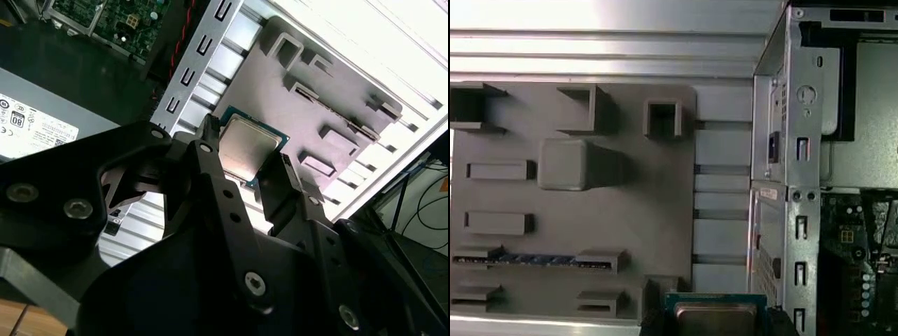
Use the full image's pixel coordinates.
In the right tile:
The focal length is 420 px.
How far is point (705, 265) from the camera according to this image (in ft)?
1.229

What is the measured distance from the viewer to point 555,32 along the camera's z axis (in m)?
0.390

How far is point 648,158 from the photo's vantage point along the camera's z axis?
0.374 meters

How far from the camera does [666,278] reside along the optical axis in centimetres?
36.7

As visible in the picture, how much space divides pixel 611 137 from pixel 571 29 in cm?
10.9

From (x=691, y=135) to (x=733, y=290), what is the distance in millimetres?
142

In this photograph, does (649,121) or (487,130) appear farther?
(487,130)

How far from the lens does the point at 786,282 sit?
20.0 cm

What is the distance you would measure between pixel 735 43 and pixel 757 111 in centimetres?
6.7

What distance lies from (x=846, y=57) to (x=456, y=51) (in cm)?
35.2

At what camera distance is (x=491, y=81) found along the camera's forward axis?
15.37 inches

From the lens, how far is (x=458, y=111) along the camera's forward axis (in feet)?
1.179

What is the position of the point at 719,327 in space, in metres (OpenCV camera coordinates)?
(0.016, 0.057, 0.150)

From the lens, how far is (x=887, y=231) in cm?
33.8

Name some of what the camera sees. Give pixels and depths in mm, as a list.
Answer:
- green circuit board [854,251]: 347 mm

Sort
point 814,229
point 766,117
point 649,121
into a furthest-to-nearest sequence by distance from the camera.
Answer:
point 766,117 > point 649,121 > point 814,229

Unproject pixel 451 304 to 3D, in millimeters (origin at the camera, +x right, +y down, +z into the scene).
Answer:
(-187, 115, 362)
